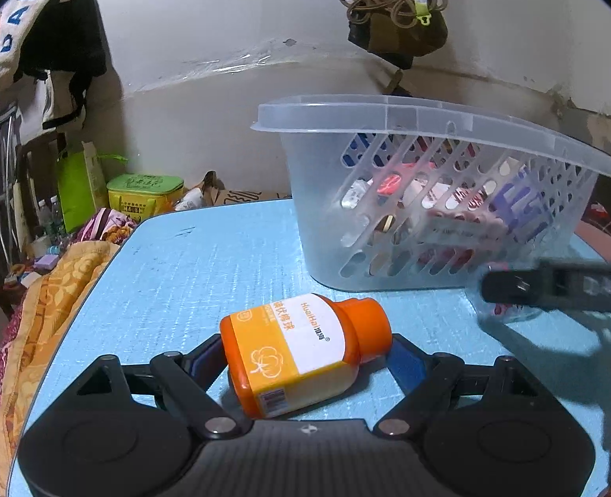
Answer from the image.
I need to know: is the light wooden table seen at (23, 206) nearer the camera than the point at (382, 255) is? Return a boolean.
No light wooden table visible.
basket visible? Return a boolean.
True
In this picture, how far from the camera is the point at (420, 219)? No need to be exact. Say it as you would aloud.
Seventeen centimetres.
